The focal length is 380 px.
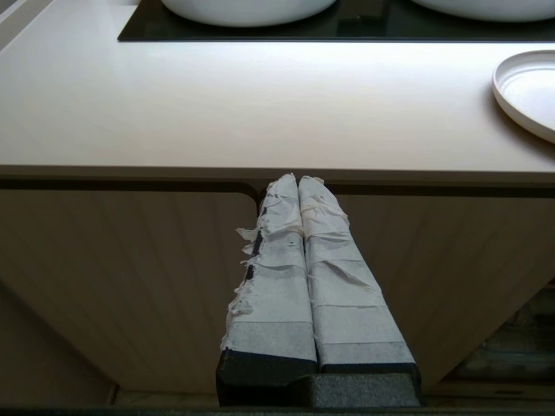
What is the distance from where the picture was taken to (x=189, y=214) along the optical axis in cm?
44.7

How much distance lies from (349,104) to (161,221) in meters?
0.273

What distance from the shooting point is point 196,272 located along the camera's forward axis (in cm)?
54.7

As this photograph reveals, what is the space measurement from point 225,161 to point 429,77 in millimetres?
310

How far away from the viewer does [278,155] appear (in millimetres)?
406

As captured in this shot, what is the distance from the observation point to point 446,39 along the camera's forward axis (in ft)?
1.900

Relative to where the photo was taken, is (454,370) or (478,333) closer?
(478,333)

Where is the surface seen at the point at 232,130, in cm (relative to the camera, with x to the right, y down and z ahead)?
(-5.2, -9.0, 43.4)

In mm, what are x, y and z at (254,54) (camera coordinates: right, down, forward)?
(-34, -224, 548)

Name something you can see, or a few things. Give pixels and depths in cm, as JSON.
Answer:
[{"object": "cabinet doors", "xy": [69, 278], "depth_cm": 56.9}]

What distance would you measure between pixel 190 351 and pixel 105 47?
60.0 cm

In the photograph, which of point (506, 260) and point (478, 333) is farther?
point (478, 333)

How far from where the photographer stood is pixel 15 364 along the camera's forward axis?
680 mm

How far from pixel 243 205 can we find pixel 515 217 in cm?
31.7

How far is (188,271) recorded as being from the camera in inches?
21.44

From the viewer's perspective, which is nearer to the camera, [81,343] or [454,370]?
[81,343]

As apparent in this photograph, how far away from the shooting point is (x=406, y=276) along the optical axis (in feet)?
1.786

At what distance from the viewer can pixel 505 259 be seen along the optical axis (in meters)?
0.505
